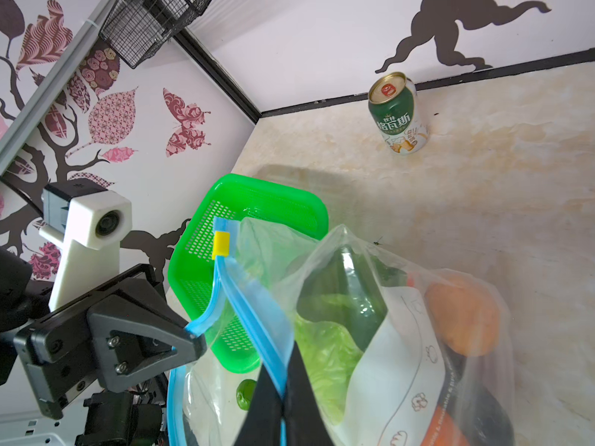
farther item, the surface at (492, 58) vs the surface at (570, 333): the surface at (492, 58)
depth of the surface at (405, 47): 47 centimeters
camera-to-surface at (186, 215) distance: 77 centimeters
